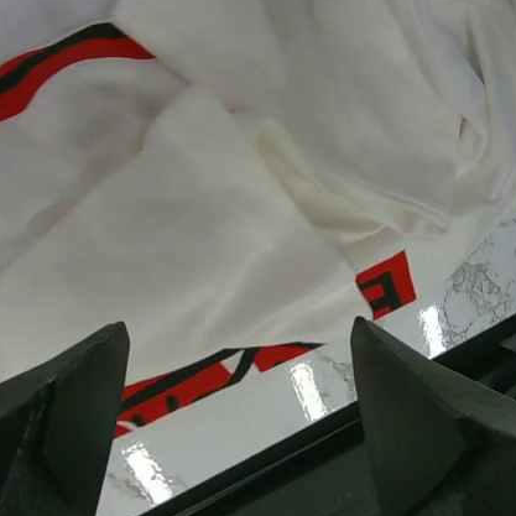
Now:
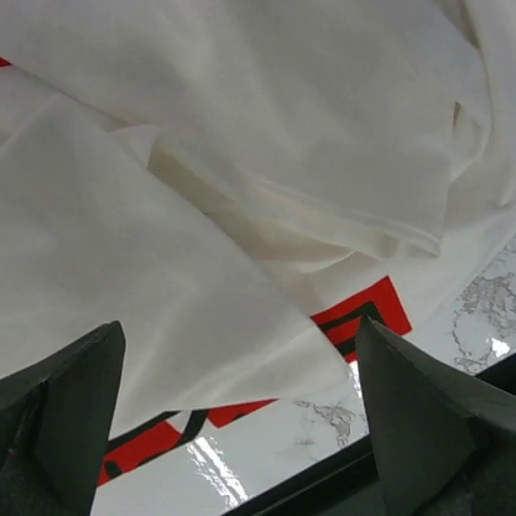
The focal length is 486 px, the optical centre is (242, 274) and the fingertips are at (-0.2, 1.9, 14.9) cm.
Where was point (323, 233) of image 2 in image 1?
[365, 208]
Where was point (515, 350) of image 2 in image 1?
[487, 327]
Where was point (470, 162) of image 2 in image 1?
[470, 166]
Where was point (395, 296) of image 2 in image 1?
[407, 268]
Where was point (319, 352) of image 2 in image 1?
[354, 304]
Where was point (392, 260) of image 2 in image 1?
[411, 235]
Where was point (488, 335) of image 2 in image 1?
[468, 312]
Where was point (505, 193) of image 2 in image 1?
[493, 191]
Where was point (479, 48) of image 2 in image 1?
[483, 82]
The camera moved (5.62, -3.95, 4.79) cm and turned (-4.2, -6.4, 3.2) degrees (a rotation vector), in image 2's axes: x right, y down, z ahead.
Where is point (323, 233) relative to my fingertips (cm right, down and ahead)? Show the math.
Match in image 1: (365, 208)
Lens distortion: small
Corrected for the turn = (365, 208) rotated by (4.2, 6.4, -3.2) degrees = (422, 160)
Parallax in x = 422 - 323 = 99 px
Pixels from centre = 422 - 242 = 180 px
Depth = (focal length * move right - pixels from centre * move ahead) / parallax = (486 * 5.62 - 180 * 4.79) / 99 = (2731.32 - 862.2) / 99 = 1869.12 / 99 = 18.9 cm
Right of the camera = (x - centre x) * depth / focal length = (323 - 242) * 18.9 / 486 = 3.1 cm
Down from the camera = (y - centre y) * depth / focal length = (233 - 274) * 18.9 / 486 = -1.6 cm
Offset = (right, down, depth) - fingertips = (3.1, -1.6, 18.9) - (-0.2, 1.9, 14.9) = (3.3, -3.5, 4.0) cm
Between the fingers? no
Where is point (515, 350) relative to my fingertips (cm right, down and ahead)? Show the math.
Match in image 1: (487, 327)
Lens distortion: small
Corrected for the turn = (487, 327) rotated by (4.2, 6.4, -3.2) degrees = (560, 277)
Parallax in y = 277 - 350 = -73 px
Pixels from centre = 277 - 274 = 3 px
Depth = (focal length * move down - pixels from centre * move ahead) / parallax = (486 * (-3.95) - 3 * 4.79) / (-73) = (-1919.7 - 14.37) / (-73) = -1934.07 / (-73) = 26.5 cm
Right of the camera ~ 15.1 cm
Down from the camera ~ 4.2 cm
Offset = (right, down, depth) - fingertips = (15.1, 4.2, 26.5) - (-0.2, 1.9, 14.9) = (15.3, 2.3, 11.6) cm
Between the fingers? no
